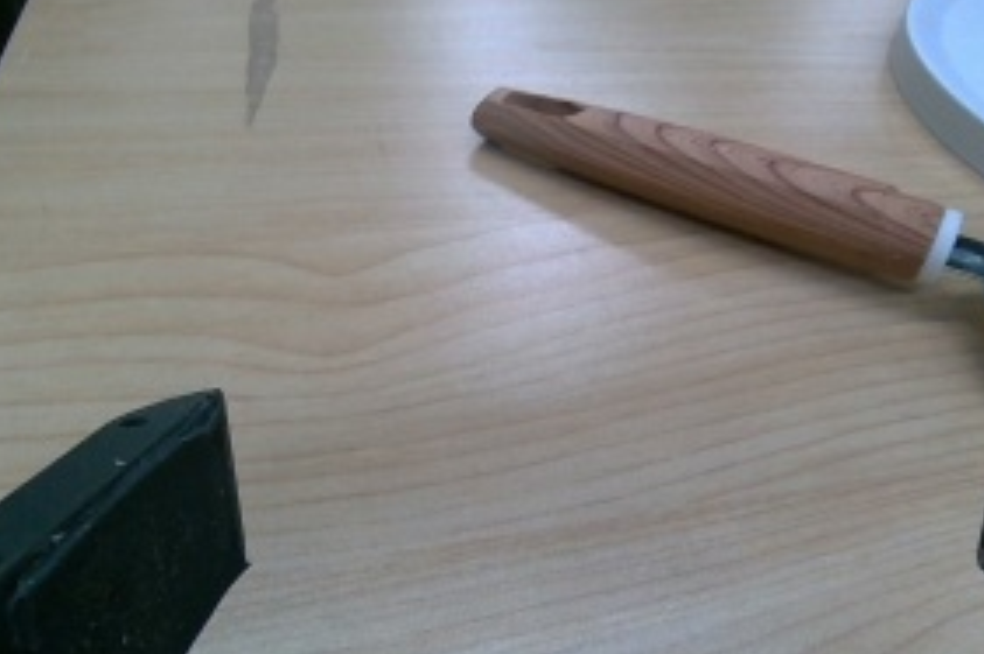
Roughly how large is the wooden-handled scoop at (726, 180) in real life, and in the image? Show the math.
Actual size ≈ 12.0 cm
Edges: (485, 100), (950, 255)
Apparent size = sqrt((950 - 485)^2 + (255 - 100)^2) = 490 px
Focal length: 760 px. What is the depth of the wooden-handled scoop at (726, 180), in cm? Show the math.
Depth = focal length * actual size / apparent size = 760 * 12.0 / 490 = 18.6 cm
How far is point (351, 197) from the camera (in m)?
0.190
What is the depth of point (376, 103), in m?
0.219
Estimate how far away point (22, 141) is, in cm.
19.6
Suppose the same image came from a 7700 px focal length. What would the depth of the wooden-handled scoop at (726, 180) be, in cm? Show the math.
Depth = focal length * actual size / apparent size = 7700 * 12.0 / 490 = 188.6 cm
